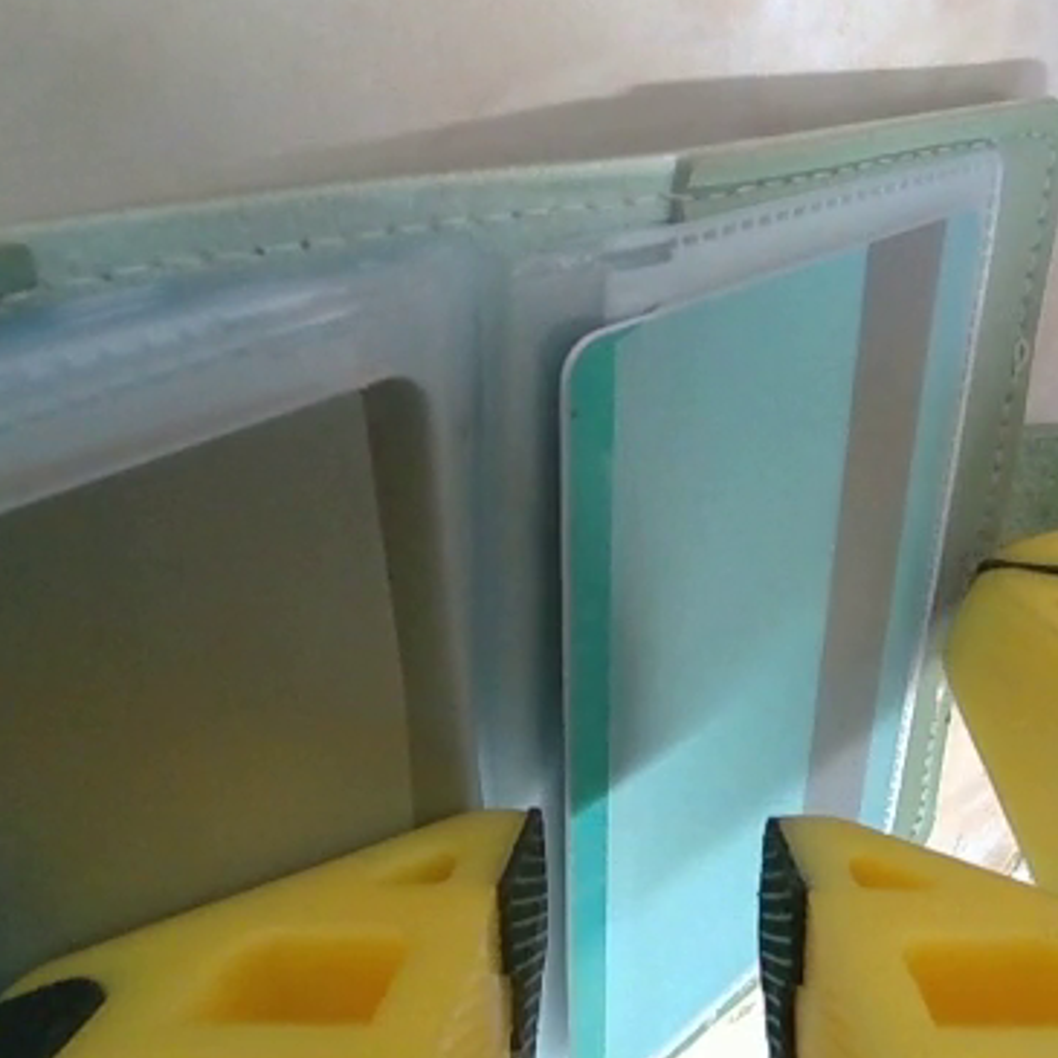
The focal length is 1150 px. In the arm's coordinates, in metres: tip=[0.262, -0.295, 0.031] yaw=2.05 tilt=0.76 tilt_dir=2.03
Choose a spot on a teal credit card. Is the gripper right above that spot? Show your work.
Teal credit card: at (757, 433)
Where the gripper would land: (572, 799)
Error right in the image ≈ 0.024 m
Error up in the image ≈ 0.028 m
Image right, in the arm's axes = (cos(yaw), sin(yaw)) = (cos(2.05), sin(2.05)) = (-0.461, 0.887)
Image up, in the arm's axes = (-sin(yaw), cos(yaw)) = (-0.887, -0.461)
Move = error right × image right + error up × image up = 0.024 × (-0.461, 0.887) + 0.028 × (-0.887, -0.461) = (-0.036, 0.008) m
Goal = tip + move = (0.262, -0.295) + (-0.036, 0.008) = (0.226, -0.287) m
Distance to move = √((-0.036)² + 0.008²) = 0.037 m
Lined up (within 0.02 m)? 0.037 ≥ 0.02, so no
